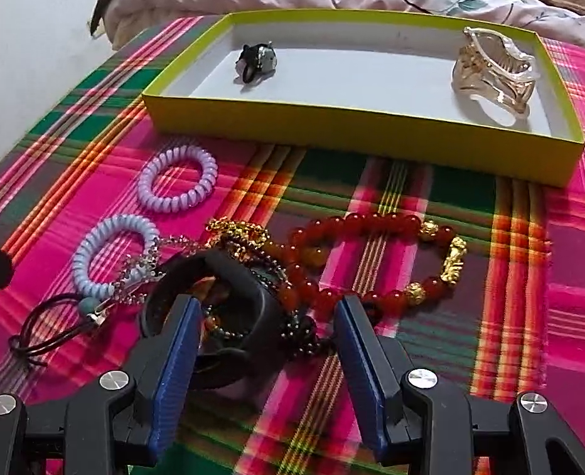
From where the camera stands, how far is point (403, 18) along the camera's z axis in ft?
0.908

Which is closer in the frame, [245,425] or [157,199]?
[245,425]

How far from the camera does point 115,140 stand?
10.58 inches

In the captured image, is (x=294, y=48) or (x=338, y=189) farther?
(x=294, y=48)

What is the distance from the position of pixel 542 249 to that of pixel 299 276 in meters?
0.123

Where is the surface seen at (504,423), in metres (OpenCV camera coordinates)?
(0.048, 0.043, 0.070)

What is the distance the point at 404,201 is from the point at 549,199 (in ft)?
0.290

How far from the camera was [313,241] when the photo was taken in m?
0.186

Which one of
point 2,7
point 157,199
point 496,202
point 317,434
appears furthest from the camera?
point 2,7

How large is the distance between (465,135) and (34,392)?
10.07 inches

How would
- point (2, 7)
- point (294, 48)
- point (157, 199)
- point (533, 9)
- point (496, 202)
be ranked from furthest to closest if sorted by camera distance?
point (2, 7) > point (533, 9) > point (294, 48) > point (157, 199) > point (496, 202)

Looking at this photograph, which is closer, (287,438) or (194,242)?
(287,438)

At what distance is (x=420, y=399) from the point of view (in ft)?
0.243

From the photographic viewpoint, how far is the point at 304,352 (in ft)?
0.487

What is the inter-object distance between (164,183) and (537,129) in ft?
0.817

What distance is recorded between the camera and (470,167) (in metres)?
0.200

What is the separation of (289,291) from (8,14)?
147.7 cm

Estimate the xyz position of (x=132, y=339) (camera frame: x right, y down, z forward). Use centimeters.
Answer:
(-7.4, 4.9, 16.6)

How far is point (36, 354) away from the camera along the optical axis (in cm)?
16.3

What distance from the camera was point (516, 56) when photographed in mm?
212

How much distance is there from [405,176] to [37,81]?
1477mm

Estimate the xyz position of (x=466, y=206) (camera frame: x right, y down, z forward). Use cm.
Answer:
(9.2, -1.5, 18.9)

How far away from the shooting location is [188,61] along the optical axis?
0.925 ft
